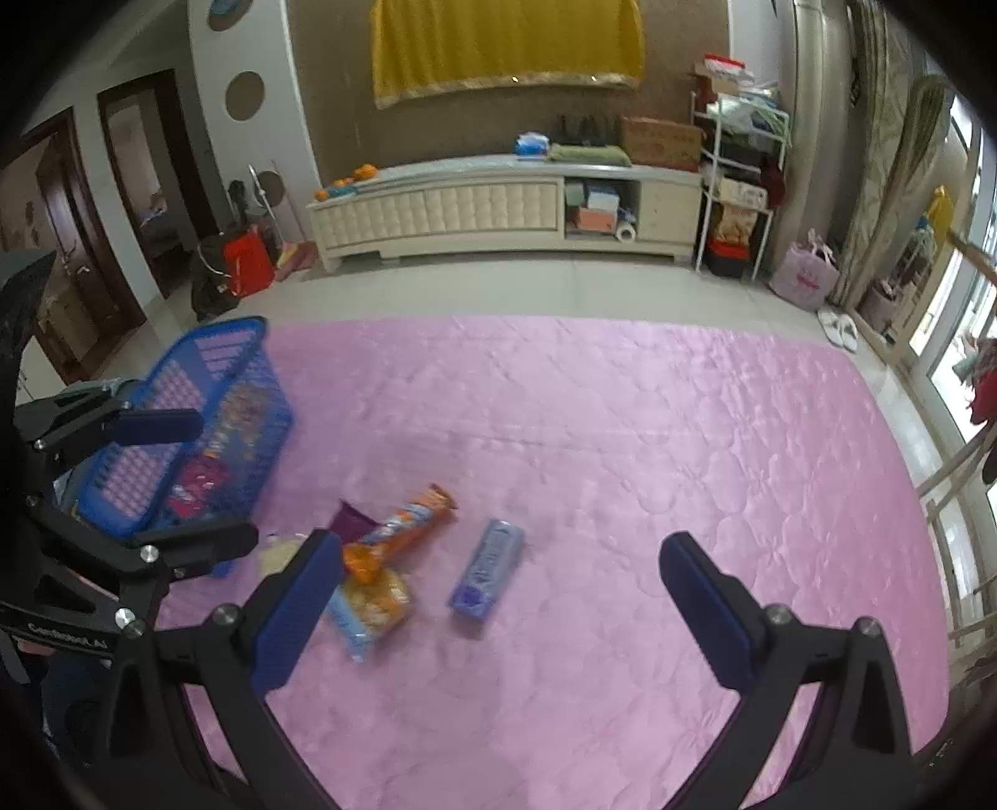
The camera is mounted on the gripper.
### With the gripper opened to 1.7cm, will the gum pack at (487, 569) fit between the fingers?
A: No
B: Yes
A: No

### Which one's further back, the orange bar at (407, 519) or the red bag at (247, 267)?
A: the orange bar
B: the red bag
B: the red bag

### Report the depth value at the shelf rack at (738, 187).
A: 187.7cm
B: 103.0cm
B: 103.0cm

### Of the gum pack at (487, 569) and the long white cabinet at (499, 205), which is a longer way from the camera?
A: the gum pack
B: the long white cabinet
B: the long white cabinet

